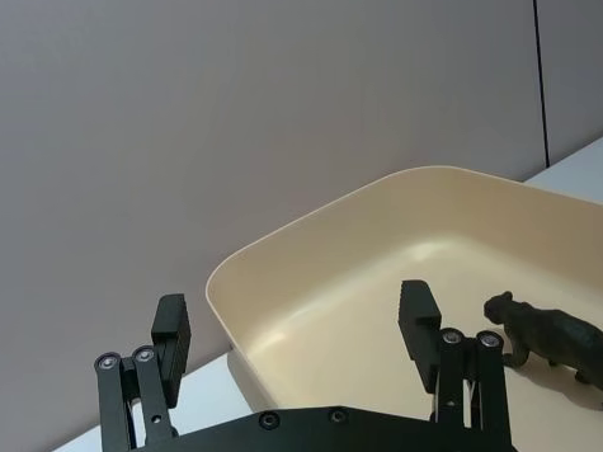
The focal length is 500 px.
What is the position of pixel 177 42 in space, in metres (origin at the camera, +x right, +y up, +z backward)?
(-0.083, 0.122, -0.323)

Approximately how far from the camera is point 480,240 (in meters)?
0.430

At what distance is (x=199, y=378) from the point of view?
405 mm

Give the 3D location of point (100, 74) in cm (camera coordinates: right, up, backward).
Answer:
(-12.7, 9.6, -30.5)

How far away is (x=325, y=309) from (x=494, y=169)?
239 mm

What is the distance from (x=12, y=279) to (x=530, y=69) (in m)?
0.491

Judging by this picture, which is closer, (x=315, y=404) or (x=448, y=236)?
(x=315, y=404)

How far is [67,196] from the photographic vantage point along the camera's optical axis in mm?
319

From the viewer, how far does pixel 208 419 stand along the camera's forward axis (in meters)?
0.368

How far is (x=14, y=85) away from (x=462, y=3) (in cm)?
36.1

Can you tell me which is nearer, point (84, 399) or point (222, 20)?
point (222, 20)

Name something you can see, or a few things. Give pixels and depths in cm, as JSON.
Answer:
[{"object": "box wall", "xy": [281, 286], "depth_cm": 41.3}]

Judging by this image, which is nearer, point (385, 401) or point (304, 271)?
point (385, 401)

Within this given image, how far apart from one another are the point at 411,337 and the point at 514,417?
0.177 metres

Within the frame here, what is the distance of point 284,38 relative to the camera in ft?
1.184

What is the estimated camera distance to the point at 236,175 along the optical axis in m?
0.377

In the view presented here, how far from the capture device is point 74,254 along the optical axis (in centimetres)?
33.4

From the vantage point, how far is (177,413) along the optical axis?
38.0 centimetres
